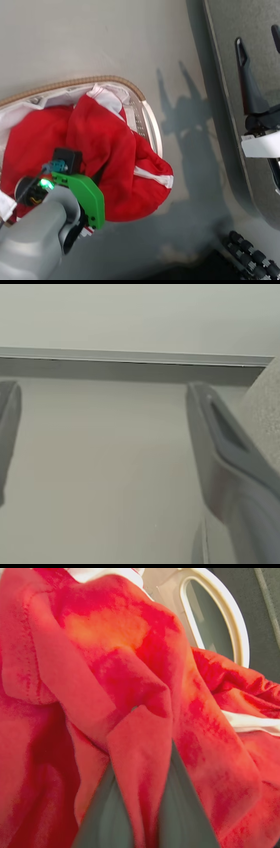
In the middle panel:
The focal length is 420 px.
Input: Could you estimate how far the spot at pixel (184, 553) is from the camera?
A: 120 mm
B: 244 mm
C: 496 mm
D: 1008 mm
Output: C
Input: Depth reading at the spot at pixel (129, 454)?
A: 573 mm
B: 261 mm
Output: A
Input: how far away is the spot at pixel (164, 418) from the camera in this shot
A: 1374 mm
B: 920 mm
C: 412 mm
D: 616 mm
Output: D
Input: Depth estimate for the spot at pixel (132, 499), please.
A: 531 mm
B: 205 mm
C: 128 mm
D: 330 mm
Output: A
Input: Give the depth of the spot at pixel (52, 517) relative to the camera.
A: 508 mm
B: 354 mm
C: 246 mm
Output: A
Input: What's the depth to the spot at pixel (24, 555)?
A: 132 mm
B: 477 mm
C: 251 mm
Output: B
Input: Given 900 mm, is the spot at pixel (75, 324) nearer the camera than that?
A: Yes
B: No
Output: A
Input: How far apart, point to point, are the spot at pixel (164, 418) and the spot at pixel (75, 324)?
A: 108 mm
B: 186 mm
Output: B
